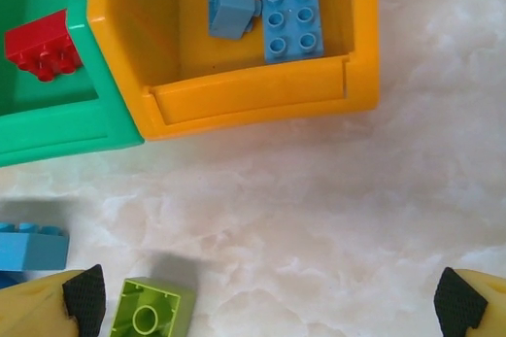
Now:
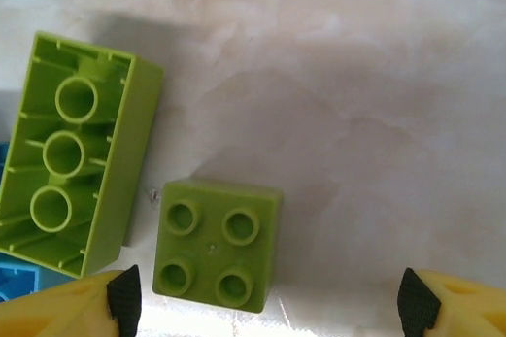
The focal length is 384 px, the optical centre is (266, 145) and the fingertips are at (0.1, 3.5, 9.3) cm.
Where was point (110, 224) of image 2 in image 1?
out of view
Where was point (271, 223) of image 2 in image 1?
out of view
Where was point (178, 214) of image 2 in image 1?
out of view
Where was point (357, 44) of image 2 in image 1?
[311, 275]
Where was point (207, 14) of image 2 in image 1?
[221, 254]
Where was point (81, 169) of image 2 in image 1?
out of view
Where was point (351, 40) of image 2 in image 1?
[306, 272]
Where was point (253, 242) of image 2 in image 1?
out of view
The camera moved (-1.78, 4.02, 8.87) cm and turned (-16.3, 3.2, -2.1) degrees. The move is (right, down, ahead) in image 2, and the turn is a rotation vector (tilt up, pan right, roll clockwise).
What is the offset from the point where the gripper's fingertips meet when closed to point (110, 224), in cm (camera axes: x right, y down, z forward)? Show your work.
In image 1: out of view, so can't triangulate
Depth by eye ≈ 11.2 cm
Right of the camera = (x − centre x) × depth ÷ focal length = (110 − 266) × 11.2 ÷ 384 = -4.5 cm
Down from the camera = (y − centre y) × depth ÷ focal length = (224 − 145) × 11.2 ÷ 384 = 2.3 cm
From the fingertips = (right, down, depth) − fingertips = (-4.5, 2.3, 11.2) − (0.1, 3.5, 9.3) = (-4.6, -1.2, 1.9) cm
Between the fingers? no
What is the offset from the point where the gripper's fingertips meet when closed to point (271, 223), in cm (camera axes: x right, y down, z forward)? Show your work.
In image 1: out of view, so can't triangulate
Depth by eye ≈ 10.0 cm
Right of the camera = (x − centre x) × depth ÷ focal length = (271 − 266) × 10.0 ÷ 384 = 0.1 cm
Down from the camera = (y − centre y) × depth ÷ focal length = (223 − 145) × 10.0 ÷ 384 = 2.0 cm
From the fingertips = (right, down, depth) − fingertips = (0.1, 2.0, 10.0) − (0.1, 3.5, 9.3) = (0.0, -1.5, 0.7) cm
Between the fingers? maybe
